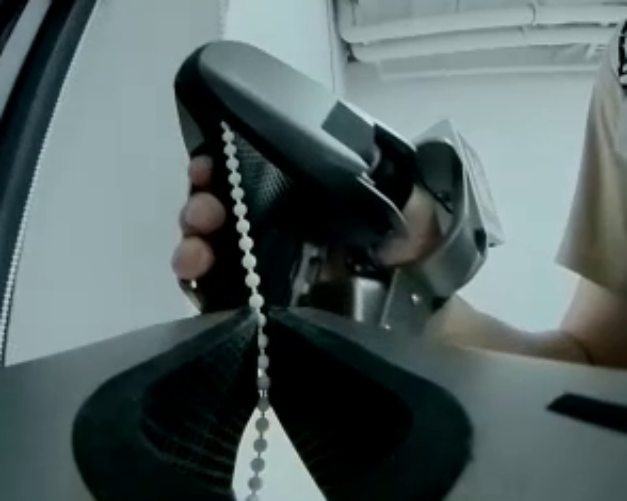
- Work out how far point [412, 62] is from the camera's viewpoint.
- around 1683 millimetres
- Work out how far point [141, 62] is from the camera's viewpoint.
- around 274 millimetres
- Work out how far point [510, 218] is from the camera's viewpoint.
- around 1666 millimetres
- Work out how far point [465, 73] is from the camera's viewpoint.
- around 1685 millimetres
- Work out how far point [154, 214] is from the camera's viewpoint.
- around 251 millimetres
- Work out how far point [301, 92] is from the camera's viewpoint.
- around 112 millimetres
